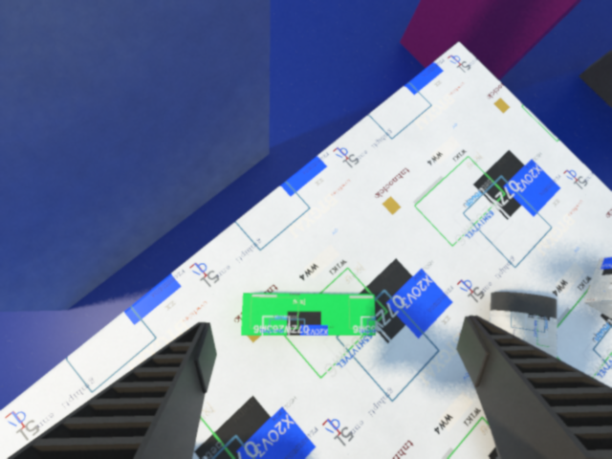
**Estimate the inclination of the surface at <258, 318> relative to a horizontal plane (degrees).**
0°

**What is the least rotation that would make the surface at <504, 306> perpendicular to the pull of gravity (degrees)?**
69°

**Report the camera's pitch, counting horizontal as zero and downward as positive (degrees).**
76°

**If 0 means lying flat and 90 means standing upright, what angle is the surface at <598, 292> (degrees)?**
90°

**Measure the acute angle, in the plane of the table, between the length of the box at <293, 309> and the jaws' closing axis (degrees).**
2°

